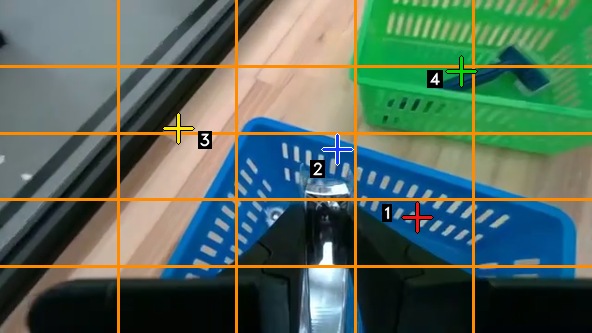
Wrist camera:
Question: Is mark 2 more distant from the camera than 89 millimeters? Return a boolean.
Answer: True

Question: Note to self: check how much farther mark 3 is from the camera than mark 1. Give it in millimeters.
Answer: 64 millimeters.

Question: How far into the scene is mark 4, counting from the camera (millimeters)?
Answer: 228 millimeters.

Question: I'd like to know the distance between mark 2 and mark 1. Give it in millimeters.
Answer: 61 millimeters.

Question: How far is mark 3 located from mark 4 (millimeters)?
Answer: 220 millimeters.

